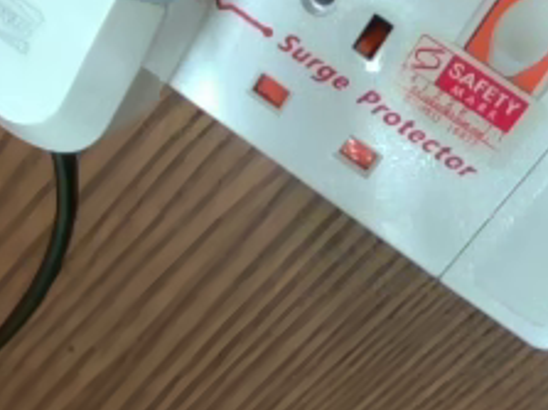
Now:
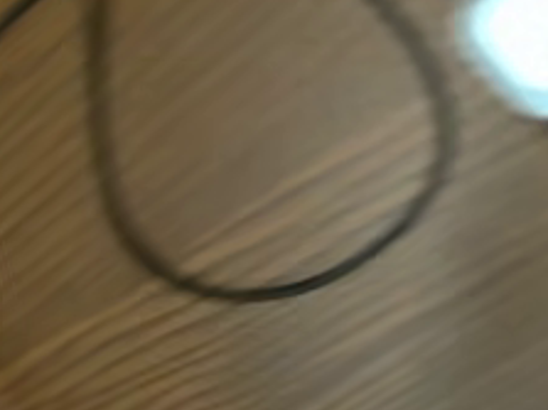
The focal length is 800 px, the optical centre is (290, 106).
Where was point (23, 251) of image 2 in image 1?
out of view
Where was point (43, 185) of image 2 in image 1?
out of view
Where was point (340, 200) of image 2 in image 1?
out of view
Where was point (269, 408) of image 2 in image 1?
out of view
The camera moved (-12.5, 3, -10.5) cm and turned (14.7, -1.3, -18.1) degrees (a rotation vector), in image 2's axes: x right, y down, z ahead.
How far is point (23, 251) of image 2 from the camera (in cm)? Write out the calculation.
Match in image 1: out of view, so can't triangulate
Depth by eye ≈ 36.9 cm
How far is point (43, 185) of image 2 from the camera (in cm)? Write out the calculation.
Match in image 1: out of view, so can't triangulate
Depth by eye ≈ 36.8 cm
